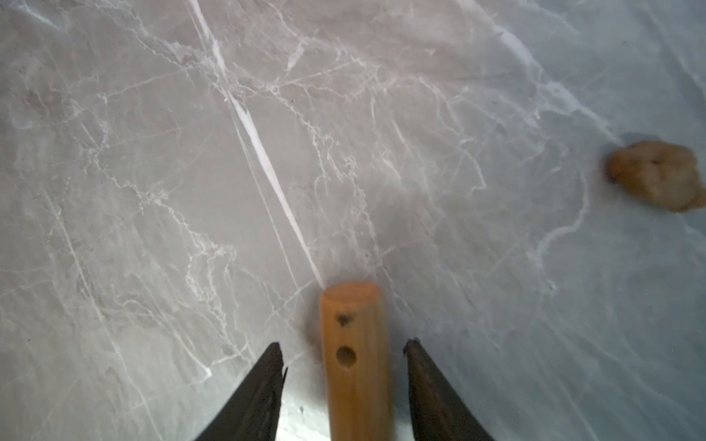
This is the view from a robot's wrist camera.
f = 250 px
point x=596, y=39 range from camera ... 10.8 cm
straight-line distance point x=596, y=39 to point x=311, y=154 ... 13.5 cm
z offset point x=71, y=247 from point x=354, y=377 ... 5.0 cm
distance point x=71, y=247 to point x=481, y=204 ... 21.6 cm
point x=180, y=85 camera distance ... 14.1 cm
farthest of point x=263, y=13 and point x=481, y=204 ... point x=263, y=13
measured depth of point x=311, y=154 ... 12.2 cm
